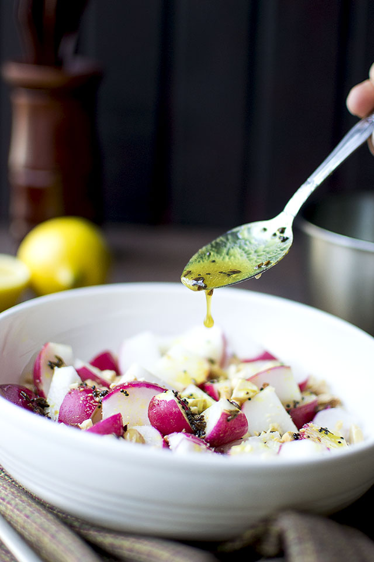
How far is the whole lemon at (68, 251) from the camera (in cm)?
69.7
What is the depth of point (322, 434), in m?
0.500
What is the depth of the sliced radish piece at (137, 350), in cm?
56.7
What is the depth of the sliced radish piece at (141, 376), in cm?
53.1
